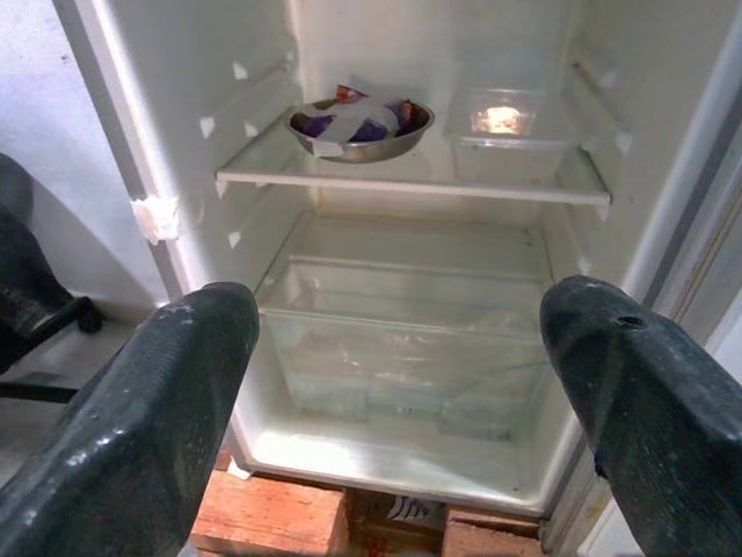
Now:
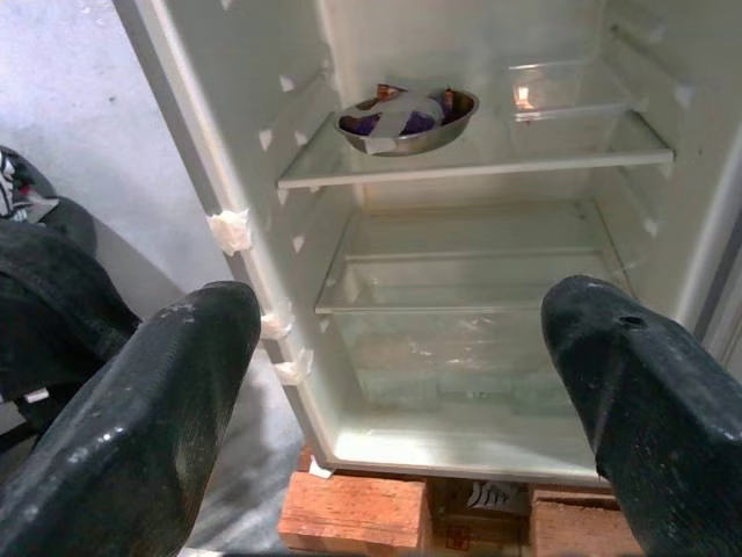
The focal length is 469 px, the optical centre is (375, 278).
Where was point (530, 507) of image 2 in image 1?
[445, 526]
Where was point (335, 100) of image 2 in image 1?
[297, 95]
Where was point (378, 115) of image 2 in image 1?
[331, 117]
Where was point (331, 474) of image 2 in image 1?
[249, 475]
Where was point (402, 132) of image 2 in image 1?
[352, 139]
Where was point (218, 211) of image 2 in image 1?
[143, 197]
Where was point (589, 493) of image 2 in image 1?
[501, 518]
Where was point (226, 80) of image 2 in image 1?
[166, 60]
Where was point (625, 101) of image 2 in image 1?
[571, 140]
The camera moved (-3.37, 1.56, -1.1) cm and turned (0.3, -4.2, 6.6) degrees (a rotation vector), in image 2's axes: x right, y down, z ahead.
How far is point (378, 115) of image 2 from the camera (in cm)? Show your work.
Same point in image 1: (331, 117)
Lens distortion: small
Corrected for the turn = (331, 117) rotated by (-0.3, 4.2, -6.6) degrees = (348, 125)
Shift in x = 348 − 378 = -30 px
Pixels from centre = 348 − 375 = -27 px
Depth = (focal length × move right − pixels from centre × move ahead) / shift = (469 × (-3.37) − (-27) × (-1.1)) / (-30) = (-1580.53 − 29.7) / (-30) = -1610.23 / (-30) = 53.7 cm
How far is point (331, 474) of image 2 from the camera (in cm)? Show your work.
Same point in image 1: (249, 475)
Lens distortion: small
Corrected for the turn = (249, 475) rotated by (-0.3, 4.2, -6.6) degrees = (308, 486)
Shift in x = 308 − 331 = -23 px
Pixels from centre = 308 − 375 = -67 px
Depth = (focal length × move right − pixels from centre × move ahead) / shift = (469 × (-3.37) − (-67) × (-1.1)) / (-23) = (-1580.53 − 73.7) / (-23) = -1654.23 / (-23) = 71.9 cm
